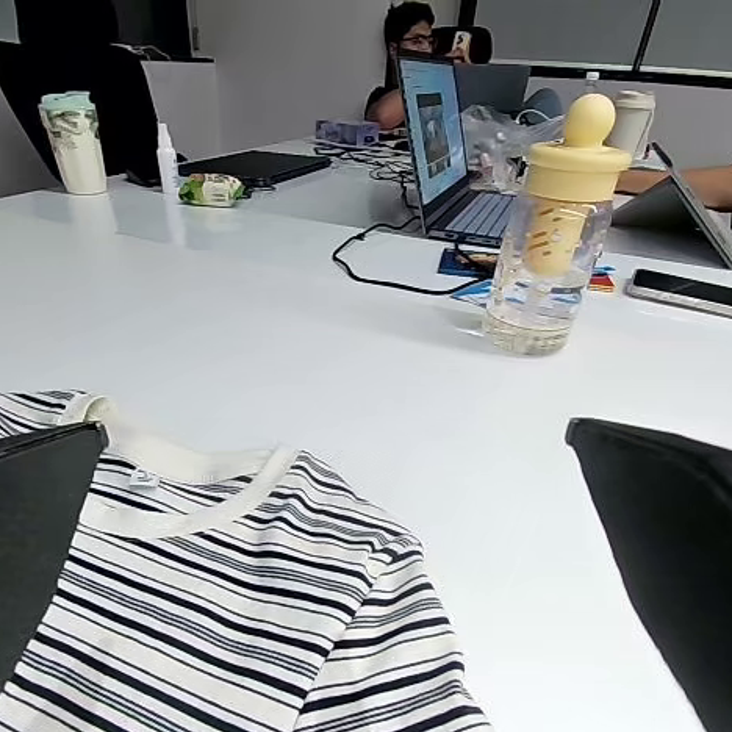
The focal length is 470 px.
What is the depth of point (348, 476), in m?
0.303
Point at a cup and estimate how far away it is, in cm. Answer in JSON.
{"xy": [68, 113], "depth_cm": 76.1}
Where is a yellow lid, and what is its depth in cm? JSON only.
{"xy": [574, 171], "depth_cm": 34.7}
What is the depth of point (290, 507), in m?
0.266
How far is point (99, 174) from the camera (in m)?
0.839
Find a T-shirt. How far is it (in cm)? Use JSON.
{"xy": [241, 606], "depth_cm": 22.5}
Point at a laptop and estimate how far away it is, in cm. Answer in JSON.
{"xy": [460, 215], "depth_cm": 78.9}
